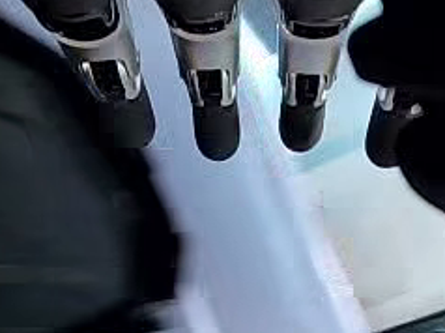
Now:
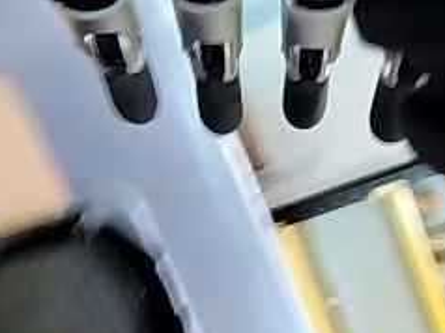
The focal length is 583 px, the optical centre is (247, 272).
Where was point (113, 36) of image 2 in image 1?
on the gripper
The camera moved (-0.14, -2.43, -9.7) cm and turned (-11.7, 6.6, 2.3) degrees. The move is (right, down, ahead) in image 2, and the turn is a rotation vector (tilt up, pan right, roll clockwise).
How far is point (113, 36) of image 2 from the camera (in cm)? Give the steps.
Match in image 1: it moves with the camera, so can't triangulate
Depth by eye ≈ 14.6 cm
